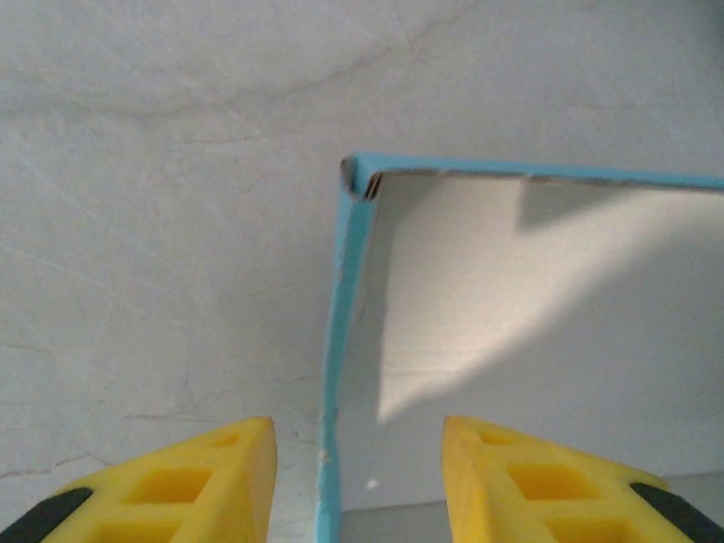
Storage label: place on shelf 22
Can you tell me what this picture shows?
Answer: A gripper with two yellow fingers is held over an open, blue-edged box with a pale inside, resting on a grey, veined surface.
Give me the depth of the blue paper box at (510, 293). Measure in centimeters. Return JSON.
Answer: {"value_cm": 17.7}
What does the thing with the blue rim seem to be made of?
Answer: Cardboard
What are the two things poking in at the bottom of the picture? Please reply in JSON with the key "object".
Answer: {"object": "gripper fingers"}
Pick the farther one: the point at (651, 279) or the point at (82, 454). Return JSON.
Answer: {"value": "point at (651, 279)"}
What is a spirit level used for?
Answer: A spirit level is used to check whether a surface is perfectly horizontal or vertical.
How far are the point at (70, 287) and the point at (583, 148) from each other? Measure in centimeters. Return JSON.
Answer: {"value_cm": 20.9}
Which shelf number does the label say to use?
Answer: The label says shelf 22.
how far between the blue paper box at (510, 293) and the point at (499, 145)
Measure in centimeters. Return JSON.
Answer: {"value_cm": 6.2}
